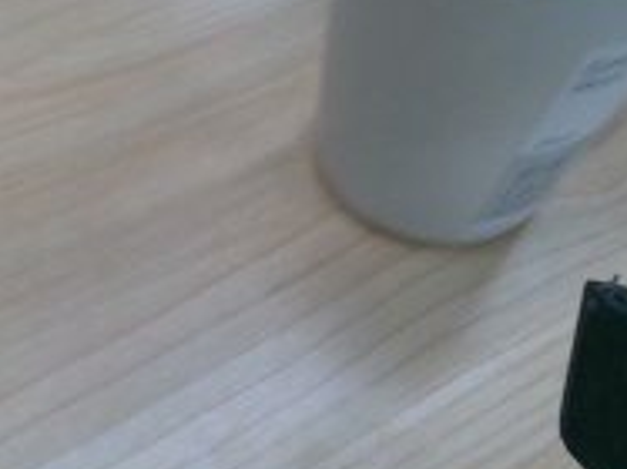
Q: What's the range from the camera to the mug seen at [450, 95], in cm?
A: 16.3 cm
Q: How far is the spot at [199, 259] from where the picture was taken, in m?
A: 0.208 m
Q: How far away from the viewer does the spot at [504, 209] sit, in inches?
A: 8.0 in
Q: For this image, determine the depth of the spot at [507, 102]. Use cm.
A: 15.9 cm
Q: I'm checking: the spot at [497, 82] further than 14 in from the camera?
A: No
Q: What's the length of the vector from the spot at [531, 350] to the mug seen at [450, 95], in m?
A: 0.079 m
